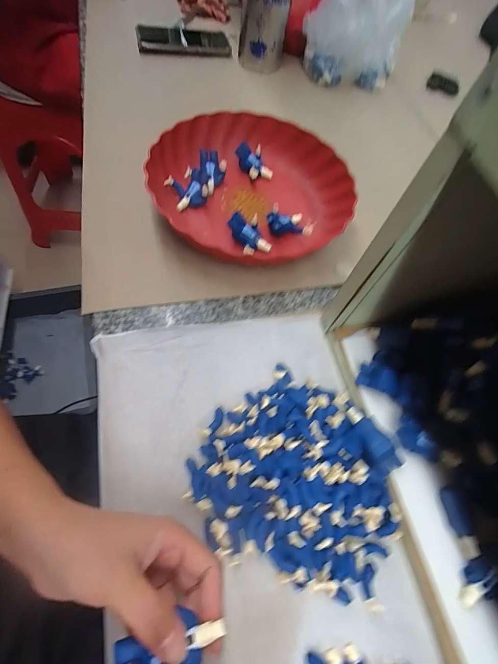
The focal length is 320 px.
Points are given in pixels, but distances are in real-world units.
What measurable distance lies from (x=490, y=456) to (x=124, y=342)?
335 millimetres

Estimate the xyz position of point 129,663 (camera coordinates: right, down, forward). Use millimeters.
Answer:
(-62, 172, 164)

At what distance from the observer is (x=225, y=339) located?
12.76 inches

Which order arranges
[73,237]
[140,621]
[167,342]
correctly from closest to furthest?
1. [140,621]
2. [167,342]
3. [73,237]

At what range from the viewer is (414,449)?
0.889 feet

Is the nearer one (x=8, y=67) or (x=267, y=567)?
(x=267, y=567)

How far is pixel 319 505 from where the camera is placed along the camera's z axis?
0.237 m

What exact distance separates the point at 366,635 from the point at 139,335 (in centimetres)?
30.4

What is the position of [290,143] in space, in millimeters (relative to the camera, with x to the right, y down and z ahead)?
(57, -262, 439)

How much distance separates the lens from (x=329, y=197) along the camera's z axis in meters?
0.414

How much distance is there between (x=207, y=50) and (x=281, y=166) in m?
0.291

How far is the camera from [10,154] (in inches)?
39.59

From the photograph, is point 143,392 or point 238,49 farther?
point 238,49

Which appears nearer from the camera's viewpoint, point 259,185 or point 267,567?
point 267,567

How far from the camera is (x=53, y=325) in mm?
1047

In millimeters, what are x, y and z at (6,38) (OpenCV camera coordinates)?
(-494, -599, 644)

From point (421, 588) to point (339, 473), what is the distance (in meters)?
0.104

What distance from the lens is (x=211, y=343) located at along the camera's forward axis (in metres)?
0.321

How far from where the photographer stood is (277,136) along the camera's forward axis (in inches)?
17.21

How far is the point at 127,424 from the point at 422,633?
0.281 m

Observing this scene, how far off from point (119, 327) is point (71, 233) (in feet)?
3.438

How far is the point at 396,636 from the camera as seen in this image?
0.771 ft

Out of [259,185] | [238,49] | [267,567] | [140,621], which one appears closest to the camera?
[140,621]
